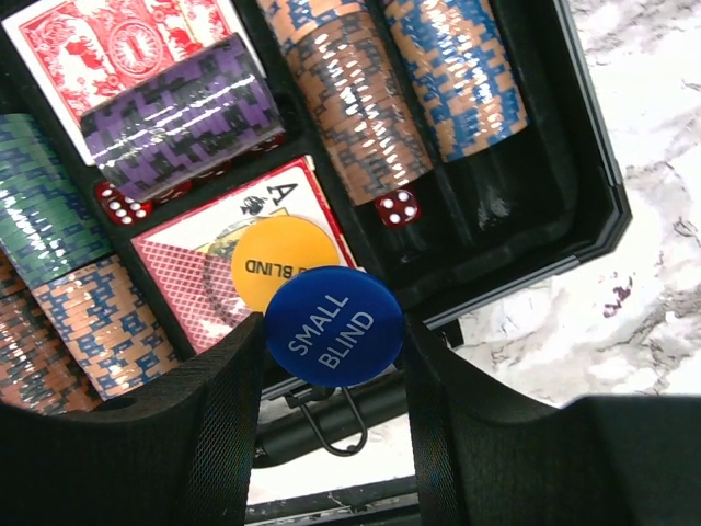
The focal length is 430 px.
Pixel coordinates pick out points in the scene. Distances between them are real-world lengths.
(1) How far would I have to move to get from the point at column 288, row 318 to the point at column 344, row 182 in a straight line? No need to be exact.
Solution: 7 centimetres
(2) How far would I have to move to get from the point at column 682, row 237 to the point at column 135, row 228 in a straight line? No need to be exact.
Solution: 28 centimetres
(3) How far would I have to move to get from the point at column 425, row 240 to the point at column 147, row 318 in a straight line? No need to be exact.
Solution: 14 centimetres
(4) Which has the lower depth value, the point at column 288, row 318 or the point at column 425, row 240?
Solution: the point at column 288, row 318
(5) Say the depth of the point at column 608, row 300. No need to be exact.
Solution: 24 centimetres
(6) Estimate the camera's range to the point at column 682, row 237. No need to be exact.
Solution: 23 centimetres
